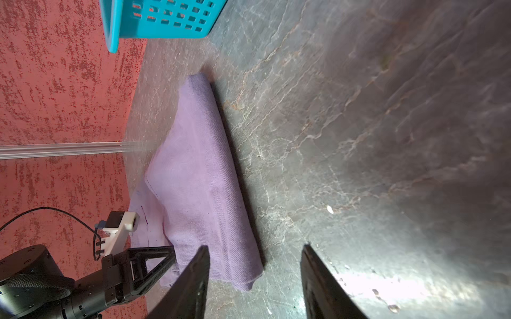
Would the cloth at (187, 200) have to move left to line up with the gripper? Reply YES or NO. NO
After a forward step of 13 in, would the gripper's fingertips sit short of the basket at (134, 19)? Reply YES or NO. NO
Which way must the basket at (134, 19) move to be centred horizontally in the photo, right or left? Right
Toward the cloth at (187, 200): does the basket at (134, 19) go closer to the camera or farther from the camera? Farther
To get to the basket at (134, 19), does the cloth at (187, 200) need to travel up or down in the frame? Up
